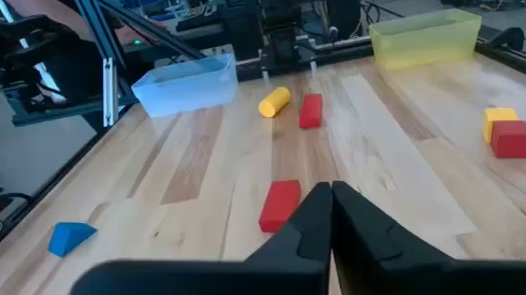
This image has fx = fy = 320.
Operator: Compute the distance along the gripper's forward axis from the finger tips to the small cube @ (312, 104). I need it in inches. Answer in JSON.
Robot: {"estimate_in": 15.9}
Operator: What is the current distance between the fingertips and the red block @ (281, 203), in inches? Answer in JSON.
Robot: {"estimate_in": 8.5}
